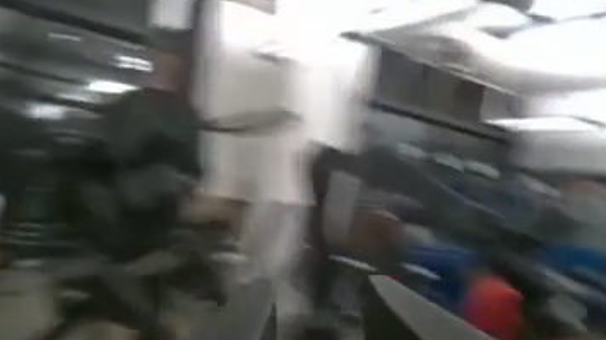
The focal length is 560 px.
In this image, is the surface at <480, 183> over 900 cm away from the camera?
Nope.

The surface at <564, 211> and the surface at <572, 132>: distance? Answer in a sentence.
distance from the surface at <564, 211> to the surface at <572, 132> is roughly 66 cm

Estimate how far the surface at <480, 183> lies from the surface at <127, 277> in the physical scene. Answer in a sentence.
Going straight from the surface at <127, 277> to the surface at <480, 183> covers 443 cm.

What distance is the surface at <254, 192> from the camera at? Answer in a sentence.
In camera coordinates, the surface at <254, 192> has a depth of 379 cm.

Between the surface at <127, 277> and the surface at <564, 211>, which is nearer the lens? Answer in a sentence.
Of the surface at <564, 211> and the surface at <127, 277>, the camera is closer to the surface at <127, 277>.

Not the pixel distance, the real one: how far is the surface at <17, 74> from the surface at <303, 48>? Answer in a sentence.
The distance separating the surface at <17, 74> and the surface at <303, 48> is roughly 187 cm.

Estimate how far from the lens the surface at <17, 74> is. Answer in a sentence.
The camera sees the surface at <17, 74> at a depth of 334 cm.

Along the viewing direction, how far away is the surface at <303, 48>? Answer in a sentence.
Along the camera's viewing axis, the surface at <303, 48> is 394 cm out.

